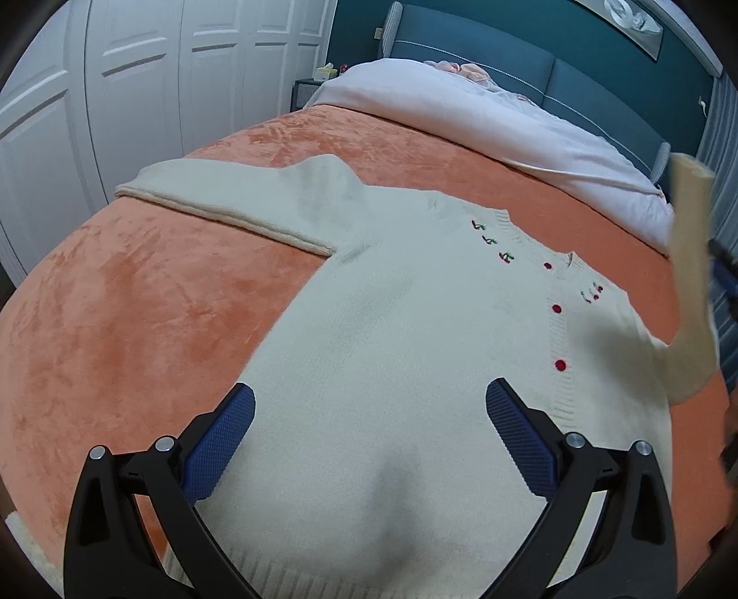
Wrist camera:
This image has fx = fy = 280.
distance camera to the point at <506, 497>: 145 mm
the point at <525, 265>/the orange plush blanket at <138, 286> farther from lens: the point at <525, 265>
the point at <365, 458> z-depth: 153 mm
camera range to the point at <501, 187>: 532 mm
